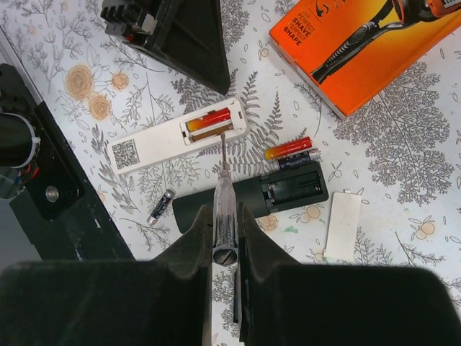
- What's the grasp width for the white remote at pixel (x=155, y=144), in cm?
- 3.6cm wide.
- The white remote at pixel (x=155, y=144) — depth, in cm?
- 27.9cm.
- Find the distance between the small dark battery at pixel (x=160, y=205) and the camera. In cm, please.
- 29.7cm.
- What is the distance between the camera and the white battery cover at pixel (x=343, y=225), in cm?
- I'd estimate 25.3cm.
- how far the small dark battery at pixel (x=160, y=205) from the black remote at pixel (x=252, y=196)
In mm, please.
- Around 99mm.
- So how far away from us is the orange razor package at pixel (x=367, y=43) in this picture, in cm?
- It's 22.2cm away.
